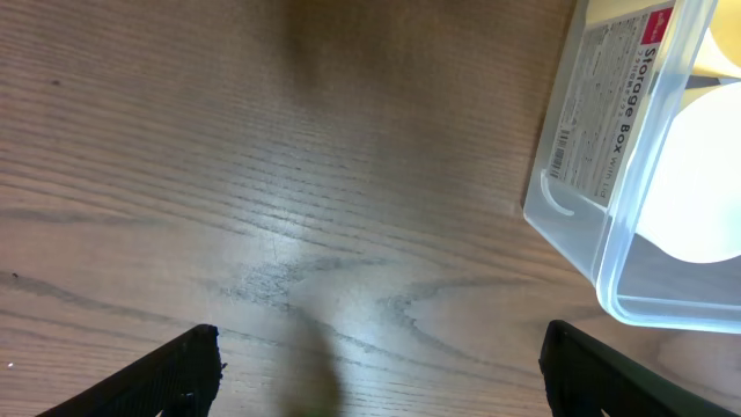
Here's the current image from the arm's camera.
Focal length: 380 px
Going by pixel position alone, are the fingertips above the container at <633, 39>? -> No.
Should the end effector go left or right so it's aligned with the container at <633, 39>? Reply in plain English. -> I'm going with right.
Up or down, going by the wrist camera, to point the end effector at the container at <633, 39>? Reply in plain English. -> The gripper should go up.
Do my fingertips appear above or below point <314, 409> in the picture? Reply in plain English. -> The fingertips appear above point <314, 409> in the picture.
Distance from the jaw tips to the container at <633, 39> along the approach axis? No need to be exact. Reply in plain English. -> The container at <633, 39>: 4 inches.
